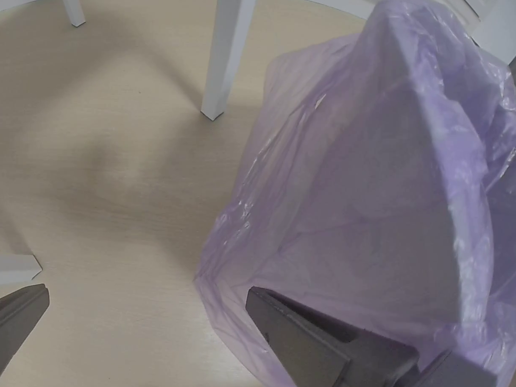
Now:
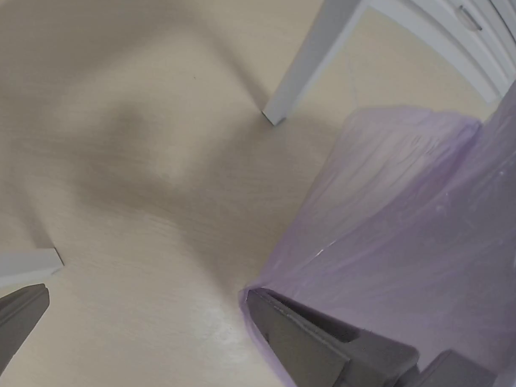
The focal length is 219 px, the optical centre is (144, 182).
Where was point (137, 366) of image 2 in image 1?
[120, 356]
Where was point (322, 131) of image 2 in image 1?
[259, 118]
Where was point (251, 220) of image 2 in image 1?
[201, 204]
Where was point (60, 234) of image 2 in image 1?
[37, 241]
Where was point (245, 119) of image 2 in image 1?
[186, 119]
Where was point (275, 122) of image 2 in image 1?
[213, 117]
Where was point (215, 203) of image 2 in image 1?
[166, 194]
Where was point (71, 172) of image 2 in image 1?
[41, 187]
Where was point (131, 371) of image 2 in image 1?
[115, 361]
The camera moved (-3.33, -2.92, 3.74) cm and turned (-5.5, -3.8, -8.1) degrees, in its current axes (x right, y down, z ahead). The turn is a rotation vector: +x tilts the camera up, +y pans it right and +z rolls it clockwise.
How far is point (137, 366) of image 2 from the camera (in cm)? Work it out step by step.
In image 1: (120, 356)
Lens distortion: too large to triangulate
Depth by eye ≈ 20.6 cm
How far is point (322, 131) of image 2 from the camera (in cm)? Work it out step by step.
In image 1: (259, 118)
Lens distortion: too large to triangulate
Depth by eye ≈ 23.9 cm
